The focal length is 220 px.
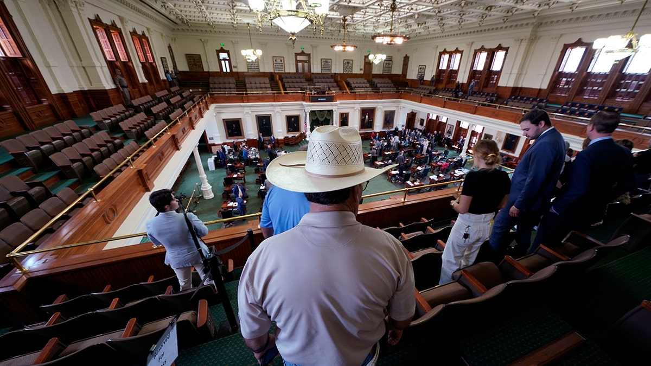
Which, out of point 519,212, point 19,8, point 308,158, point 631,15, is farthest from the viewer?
point 631,15

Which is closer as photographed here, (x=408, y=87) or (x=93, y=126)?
(x=93, y=126)

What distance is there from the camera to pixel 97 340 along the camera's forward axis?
195cm

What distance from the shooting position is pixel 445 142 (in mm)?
16562

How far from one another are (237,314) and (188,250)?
971mm

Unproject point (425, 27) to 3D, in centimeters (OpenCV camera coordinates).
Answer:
(731, -1133, 1642)

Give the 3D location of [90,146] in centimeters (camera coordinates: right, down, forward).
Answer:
(-546, -85, 523)

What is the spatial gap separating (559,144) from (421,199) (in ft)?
6.71

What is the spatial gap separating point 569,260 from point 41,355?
4570mm

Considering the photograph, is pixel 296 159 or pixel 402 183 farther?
pixel 402 183

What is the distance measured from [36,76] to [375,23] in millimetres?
16643

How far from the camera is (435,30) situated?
16.9 meters

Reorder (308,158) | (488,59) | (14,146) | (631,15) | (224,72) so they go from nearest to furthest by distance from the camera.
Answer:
(308,158)
(14,146)
(631,15)
(488,59)
(224,72)

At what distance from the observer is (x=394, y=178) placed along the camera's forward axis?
1086 cm

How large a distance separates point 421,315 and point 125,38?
48.1 feet

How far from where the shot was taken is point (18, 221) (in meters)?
3.29

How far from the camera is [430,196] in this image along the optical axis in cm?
430

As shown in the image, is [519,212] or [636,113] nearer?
[519,212]

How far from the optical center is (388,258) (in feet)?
3.05

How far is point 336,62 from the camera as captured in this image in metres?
20.5

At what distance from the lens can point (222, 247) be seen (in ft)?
10.4

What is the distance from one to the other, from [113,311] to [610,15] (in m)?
18.2

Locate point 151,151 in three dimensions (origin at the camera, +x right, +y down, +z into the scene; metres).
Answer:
(-3.94, -0.71, 5.09)
